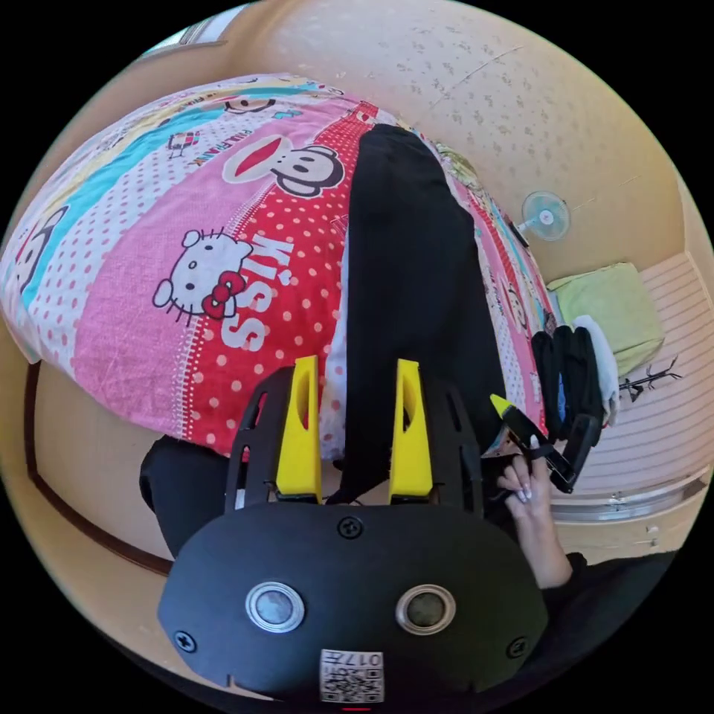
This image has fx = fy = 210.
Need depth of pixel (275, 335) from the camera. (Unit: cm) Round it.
16cm from the camera.
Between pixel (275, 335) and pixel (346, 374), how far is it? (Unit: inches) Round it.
Estimated: 3in.
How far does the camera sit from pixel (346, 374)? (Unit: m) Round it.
Its depth is about 0.19m.
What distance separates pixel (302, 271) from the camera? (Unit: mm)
It's roughly 186mm from the lens.
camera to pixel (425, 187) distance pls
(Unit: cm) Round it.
About 35cm from the camera.
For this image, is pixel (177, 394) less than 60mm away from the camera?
no
